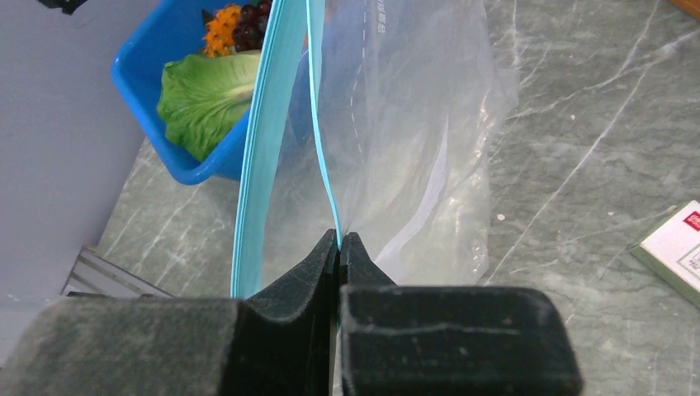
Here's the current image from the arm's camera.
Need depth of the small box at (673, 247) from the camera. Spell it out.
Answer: twenty-nine centimetres
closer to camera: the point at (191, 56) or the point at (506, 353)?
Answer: the point at (506, 353)
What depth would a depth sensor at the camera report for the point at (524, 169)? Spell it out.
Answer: thirty-eight centimetres
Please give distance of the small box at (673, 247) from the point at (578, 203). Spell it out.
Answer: eight centimetres
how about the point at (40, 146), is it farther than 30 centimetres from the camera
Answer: yes
